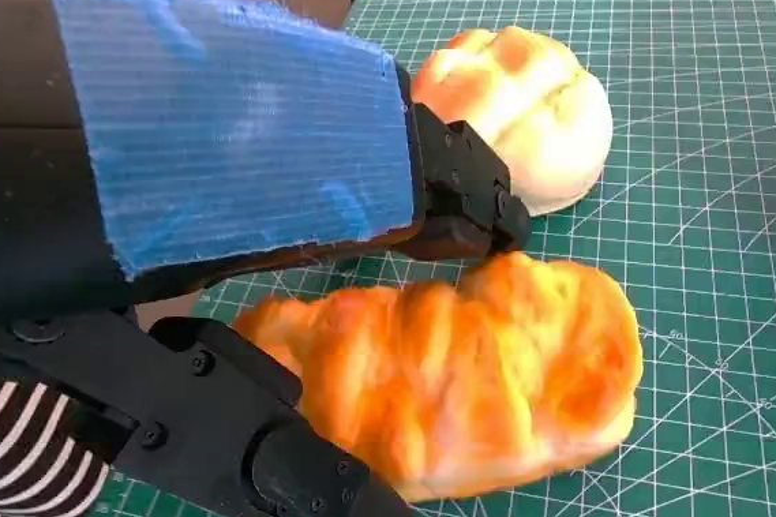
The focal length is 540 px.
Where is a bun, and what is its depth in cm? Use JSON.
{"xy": [527, 105], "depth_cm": 17.4}
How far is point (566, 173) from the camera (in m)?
0.18
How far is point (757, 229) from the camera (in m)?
0.18
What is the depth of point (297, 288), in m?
0.20
